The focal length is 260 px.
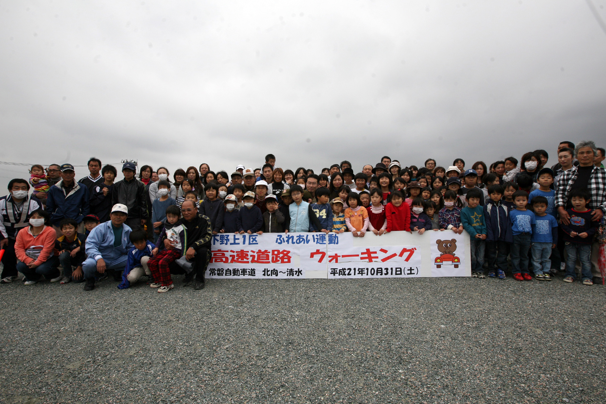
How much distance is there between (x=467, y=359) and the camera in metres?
2.69

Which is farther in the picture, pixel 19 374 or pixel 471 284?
pixel 471 284

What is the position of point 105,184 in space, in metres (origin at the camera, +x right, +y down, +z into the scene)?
(-4.82, -0.42, 6.38)

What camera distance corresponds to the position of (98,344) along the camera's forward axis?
10.1ft

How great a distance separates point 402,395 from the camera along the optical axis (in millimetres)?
2236

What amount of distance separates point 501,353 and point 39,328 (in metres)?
5.67

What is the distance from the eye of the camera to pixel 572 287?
15.5ft

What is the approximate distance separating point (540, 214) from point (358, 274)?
386 centimetres

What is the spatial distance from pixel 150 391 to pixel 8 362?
185 centimetres

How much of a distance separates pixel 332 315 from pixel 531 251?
4.59 m

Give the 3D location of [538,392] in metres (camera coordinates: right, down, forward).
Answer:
(2.05, 1.65, 2.27)

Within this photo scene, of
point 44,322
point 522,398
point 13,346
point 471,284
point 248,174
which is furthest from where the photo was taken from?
point 248,174

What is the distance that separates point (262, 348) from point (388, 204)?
4001 mm

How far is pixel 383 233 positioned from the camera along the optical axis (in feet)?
18.2

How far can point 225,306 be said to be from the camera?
406cm

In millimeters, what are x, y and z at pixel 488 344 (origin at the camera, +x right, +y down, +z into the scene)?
(2093, 1612, 2955)

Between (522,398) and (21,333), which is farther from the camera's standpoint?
(21,333)

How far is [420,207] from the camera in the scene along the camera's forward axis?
568 cm

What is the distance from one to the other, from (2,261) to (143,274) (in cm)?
323

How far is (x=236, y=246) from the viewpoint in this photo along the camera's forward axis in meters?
5.68

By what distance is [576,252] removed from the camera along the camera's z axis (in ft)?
16.7

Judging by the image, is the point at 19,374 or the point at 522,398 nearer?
the point at 522,398

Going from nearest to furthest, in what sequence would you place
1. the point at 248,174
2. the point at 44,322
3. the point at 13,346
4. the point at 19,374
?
the point at 19,374, the point at 13,346, the point at 44,322, the point at 248,174
